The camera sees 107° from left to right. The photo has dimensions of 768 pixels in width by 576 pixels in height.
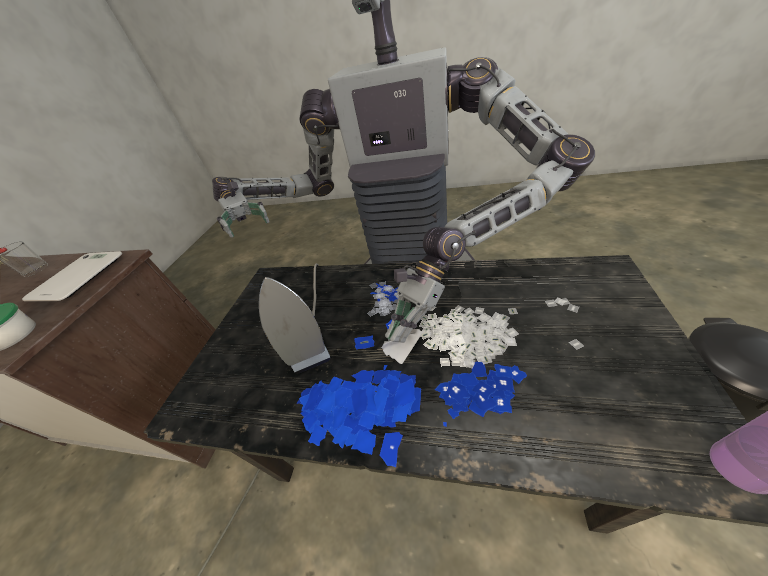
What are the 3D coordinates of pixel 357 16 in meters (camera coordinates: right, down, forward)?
(-0.172, -1.757, 1.850)

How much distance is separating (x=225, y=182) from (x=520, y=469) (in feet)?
3.912

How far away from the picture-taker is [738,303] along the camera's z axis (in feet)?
4.216

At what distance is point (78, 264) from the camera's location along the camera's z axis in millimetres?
920

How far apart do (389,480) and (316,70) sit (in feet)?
8.433

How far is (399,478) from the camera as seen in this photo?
1030mm

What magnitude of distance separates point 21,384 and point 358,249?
165.2 cm

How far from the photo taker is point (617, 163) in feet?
7.240

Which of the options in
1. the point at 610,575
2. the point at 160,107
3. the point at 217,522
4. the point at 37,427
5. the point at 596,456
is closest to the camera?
the point at 596,456

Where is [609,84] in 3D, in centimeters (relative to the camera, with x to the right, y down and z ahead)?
(149.1, -134.5, 189.0)

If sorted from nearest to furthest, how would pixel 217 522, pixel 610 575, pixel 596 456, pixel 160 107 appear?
pixel 596 456 < pixel 610 575 < pixel 217 522 < pixel 160 107

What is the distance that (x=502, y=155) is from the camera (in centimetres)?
229.5

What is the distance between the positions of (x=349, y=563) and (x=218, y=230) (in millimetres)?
2771

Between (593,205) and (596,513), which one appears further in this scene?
(593,205)

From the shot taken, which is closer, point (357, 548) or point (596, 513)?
point (596, 513)

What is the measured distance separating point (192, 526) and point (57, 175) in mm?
2137

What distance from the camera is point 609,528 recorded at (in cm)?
78.6

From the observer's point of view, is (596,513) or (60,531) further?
(60,531)

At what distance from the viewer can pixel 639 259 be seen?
157.1 centimetres

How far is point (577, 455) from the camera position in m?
0.494

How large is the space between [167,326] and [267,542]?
0.818 meters

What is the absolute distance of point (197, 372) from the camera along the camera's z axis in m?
0.772

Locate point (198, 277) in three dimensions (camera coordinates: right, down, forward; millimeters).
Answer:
(-1439, -81, 2218)
